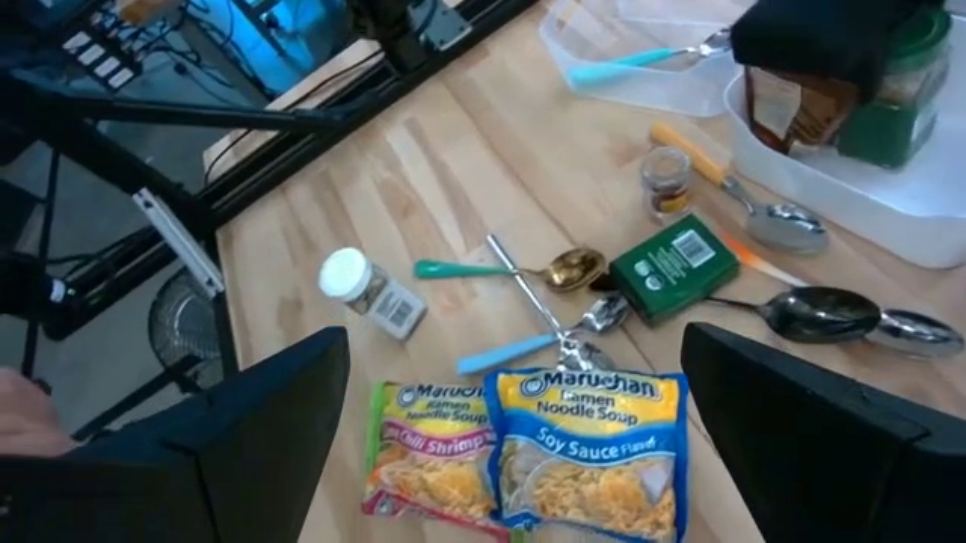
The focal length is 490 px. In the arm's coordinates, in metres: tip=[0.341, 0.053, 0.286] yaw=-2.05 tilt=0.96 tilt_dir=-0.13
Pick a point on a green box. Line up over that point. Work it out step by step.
Green box: pixel (675, 269)
Going straight down, the gripper lands at: (673, 481)
Error right in the picture ≈ 0.029 m
Error up in the picture ≈ 0.150 m
Picture right, in the arm's axes = (cos(yaw), sin(yaw)) = (cos(-2.05), sin(-2.05)) = (-0.461, -0.887)
Picture up, in the arm's axes = (-sin(yaw), cos(yaw)) = (0.887, -0.461)
Move = error right * picture right + error up * picture up = 0.029 * (-0.461, -0.887) + 0.150 * (0.887, -0.461) = (0.120, -0.095) m
New position = tip + move = (0.341, 0.053) + (0.120, -0.095) = (0.461, -0.042) m
Length of the move = sqrt(0.120^2 + (-0.095)^2) = 0.153 m
Lined up before moving (within 0.02 m)? 0.153 >= 0.02, so no
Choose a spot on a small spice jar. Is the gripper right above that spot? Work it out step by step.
Small spice jar: pixel (356, 281)
Going straight down, the gripper lands at: (673, 481)
Error right in the picture ≈ -0.206 m
Error up in the picture ≈ 0.149 m
Picture right, in the arm's axes = (cos(yaw), sin(yaw)) = (cos(-2.05), sin(-2.05)) = (-0.461, -0.887)
Picture up, in the arm's axes = (-sin(yaw), cos(yaw)) = (0.887, -0.461)
Move = error right * picture right + error up * picture up = -0.206 * (-0.461, -0.887) + 0.149 * (0.887, -0.461) = (0.227, 0.114) m
New position = tip + move = (0.341, 0.053) + (0.227, 0.114) = (0.568, 0.167) m
Length of the move = sqrt(0.227^2 + 0.114^2) = 0.254 m
Lined up (within 0.02 m)? 0.254 >= 0.02, so no
